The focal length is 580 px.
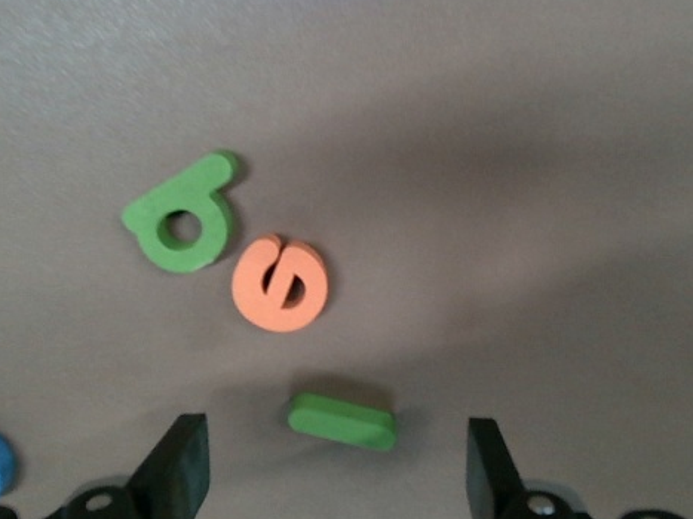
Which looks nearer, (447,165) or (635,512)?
(635,512)

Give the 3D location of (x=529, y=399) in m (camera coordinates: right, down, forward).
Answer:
(0.056, 0.043, 0.175)

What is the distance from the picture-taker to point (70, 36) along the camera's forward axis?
0.148m

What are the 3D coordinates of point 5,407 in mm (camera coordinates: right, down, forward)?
(-101, 44, 178)

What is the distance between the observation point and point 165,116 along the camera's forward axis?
0.501 ft

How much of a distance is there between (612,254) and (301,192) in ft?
0.297

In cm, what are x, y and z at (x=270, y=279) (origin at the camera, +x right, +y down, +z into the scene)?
(-2.1, 0.5, 16.2)

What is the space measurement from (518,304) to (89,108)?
0.426 feet

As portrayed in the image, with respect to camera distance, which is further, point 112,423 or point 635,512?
point 112,423

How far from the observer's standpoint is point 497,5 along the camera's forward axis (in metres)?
0.143

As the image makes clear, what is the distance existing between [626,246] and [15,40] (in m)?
0.174

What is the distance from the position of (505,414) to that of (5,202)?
6.15 inches

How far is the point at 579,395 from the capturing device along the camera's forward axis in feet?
0.573

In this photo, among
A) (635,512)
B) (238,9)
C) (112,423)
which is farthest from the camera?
(112,423)

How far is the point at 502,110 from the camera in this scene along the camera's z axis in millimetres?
151

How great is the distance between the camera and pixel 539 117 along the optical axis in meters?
0.151

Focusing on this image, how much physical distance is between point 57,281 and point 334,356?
0.081 metres

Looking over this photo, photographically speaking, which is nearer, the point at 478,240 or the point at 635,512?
the point at 635,512

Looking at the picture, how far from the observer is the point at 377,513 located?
18.8 cm

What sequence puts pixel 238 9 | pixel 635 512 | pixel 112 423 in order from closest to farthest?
1. pixel 635 512
2. pixel 238 9
3. pixel 112 423

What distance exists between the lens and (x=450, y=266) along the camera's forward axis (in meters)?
0.163

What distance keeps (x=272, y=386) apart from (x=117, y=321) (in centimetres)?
4.8

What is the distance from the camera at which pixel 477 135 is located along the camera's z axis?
153mm
